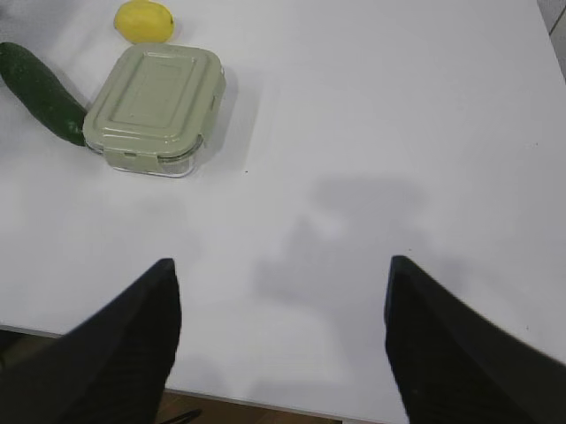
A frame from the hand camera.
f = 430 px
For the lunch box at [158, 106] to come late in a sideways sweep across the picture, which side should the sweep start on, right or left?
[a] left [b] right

[b] right

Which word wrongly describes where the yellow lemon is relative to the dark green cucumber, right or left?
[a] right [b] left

[b] left

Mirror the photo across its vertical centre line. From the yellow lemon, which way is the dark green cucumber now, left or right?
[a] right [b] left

[a] right

